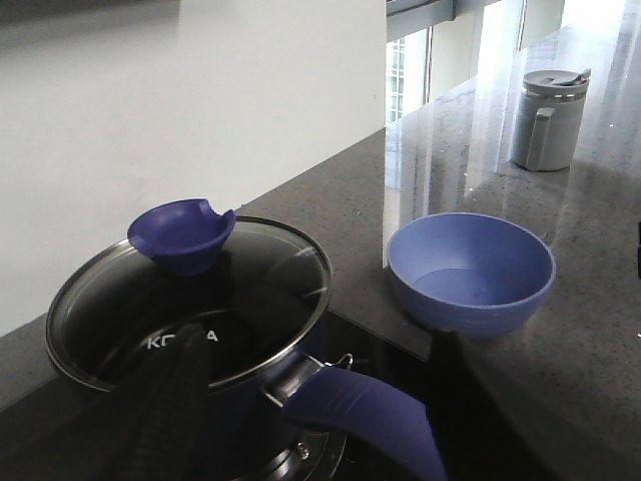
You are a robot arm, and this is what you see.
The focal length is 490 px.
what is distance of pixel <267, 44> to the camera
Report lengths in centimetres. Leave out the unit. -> 62.8
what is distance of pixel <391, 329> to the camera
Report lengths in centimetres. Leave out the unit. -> 46.9
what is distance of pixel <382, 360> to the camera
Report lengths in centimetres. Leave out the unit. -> 43.5
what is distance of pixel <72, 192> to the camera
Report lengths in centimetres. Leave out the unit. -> 49.3
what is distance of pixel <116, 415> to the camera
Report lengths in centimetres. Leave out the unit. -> 7.4
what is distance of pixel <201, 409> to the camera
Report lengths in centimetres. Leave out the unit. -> 10.2
